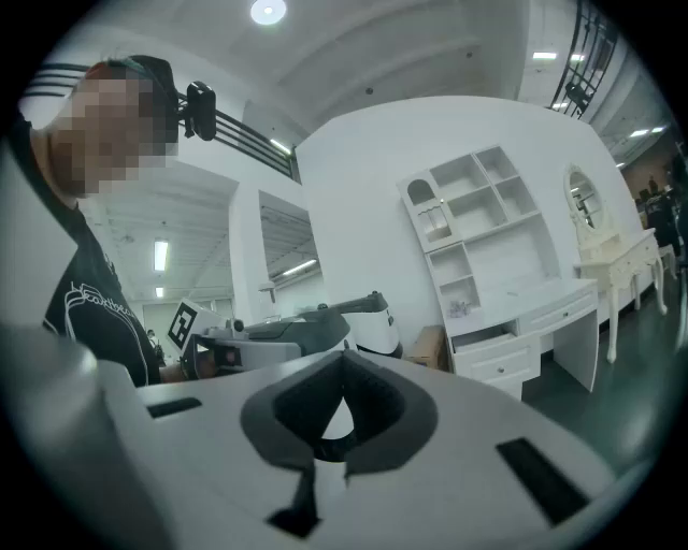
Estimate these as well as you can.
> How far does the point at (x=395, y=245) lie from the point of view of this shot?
1.50 metres
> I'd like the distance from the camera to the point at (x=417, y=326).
1.38 metres
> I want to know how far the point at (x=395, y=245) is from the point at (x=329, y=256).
0.78 metres
